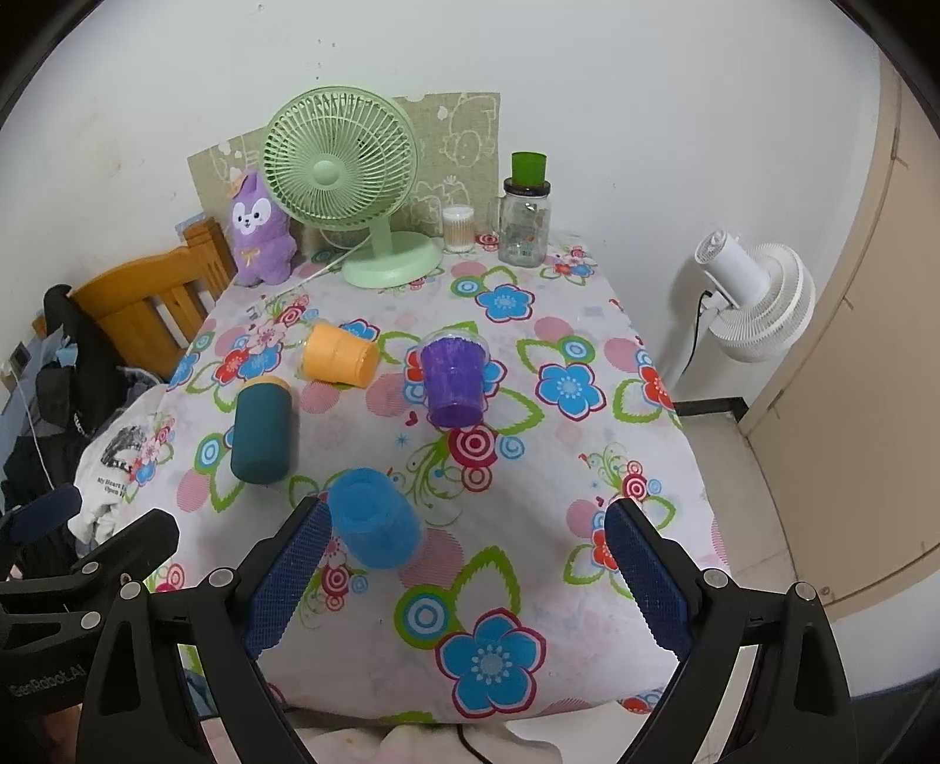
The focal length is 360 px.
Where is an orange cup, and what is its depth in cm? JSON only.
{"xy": [334, 354], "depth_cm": 37.3}
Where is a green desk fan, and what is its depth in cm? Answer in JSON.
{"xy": [341, 150], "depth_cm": 32.8}
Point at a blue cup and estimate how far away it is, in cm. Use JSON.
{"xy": [373, 518], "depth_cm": 23.3}
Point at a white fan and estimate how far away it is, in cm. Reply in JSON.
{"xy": [758, 311], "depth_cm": 52.6}
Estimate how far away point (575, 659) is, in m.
0.226
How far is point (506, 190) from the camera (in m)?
0.478
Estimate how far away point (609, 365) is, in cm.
42.1
